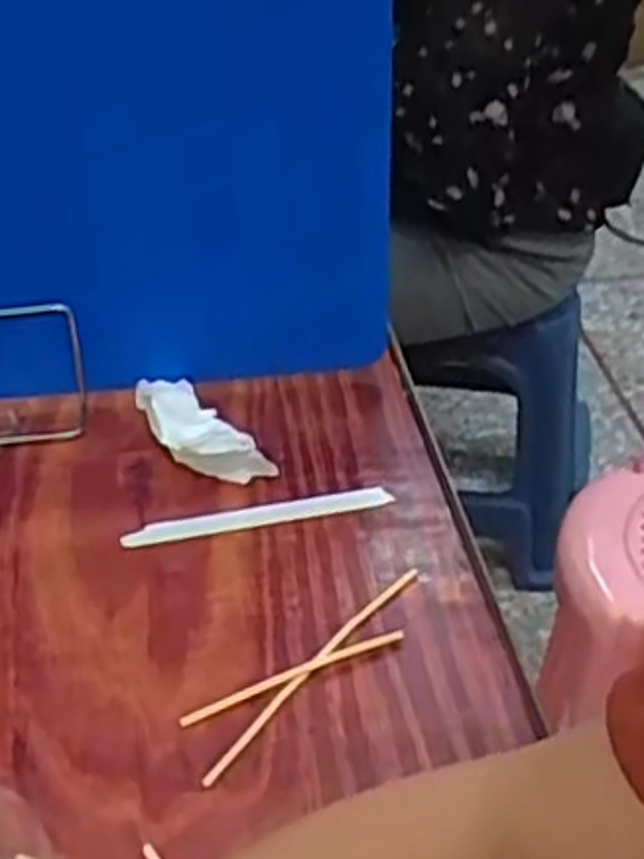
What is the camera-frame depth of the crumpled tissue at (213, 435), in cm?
74.4
